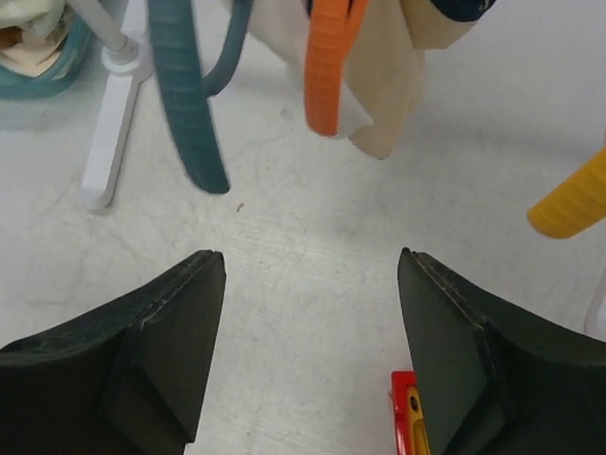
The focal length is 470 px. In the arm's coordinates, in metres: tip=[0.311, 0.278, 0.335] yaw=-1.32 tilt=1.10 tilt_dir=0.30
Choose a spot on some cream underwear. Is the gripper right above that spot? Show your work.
Cream underwear: at (390, 74)
Where the gripper would land: (342, 290)
Offset right in the image: about 0.040 m
Offset up in the image: about 0.120 m
Image right, in the arm's axes = (cos(yaw), sin(yaw)) = (cos(-1.32), sin(-1.32)) = (0.248, -0.969)
Image up, in the arm's axes = (-sin(yaw), cos(yaw)) = (0.969, 0.248)
Move = offset right * image right + offset up * image up = 0.040 * (0.248, -0.969) + 0.120 * (0.969, 0.248) = (0.126, -0.009) m
Goal = tip + move = (0.311, 0.278) + (0.126, -0.009) = (0.437, 0.269) m
Distance to move = sqrt(0.126^2 + (-0.009)^2) = 0.126 m
Lined up (within 0.02 m)? 0.126 >= 0.02, so no
